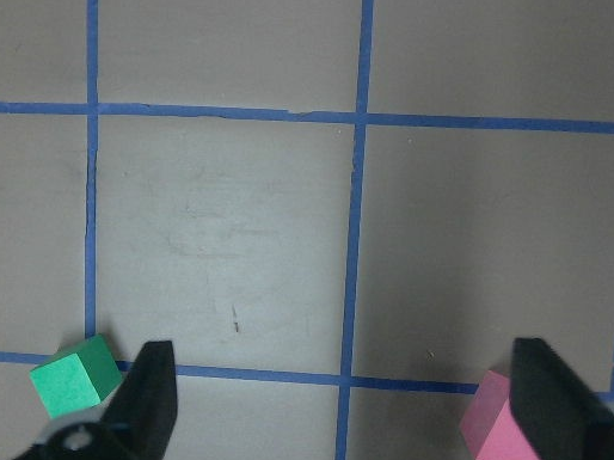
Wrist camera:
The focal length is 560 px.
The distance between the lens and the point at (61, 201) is 50.6 cm.
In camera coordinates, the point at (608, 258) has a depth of 48.3 cm.
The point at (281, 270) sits 50.3 cm from the camera.
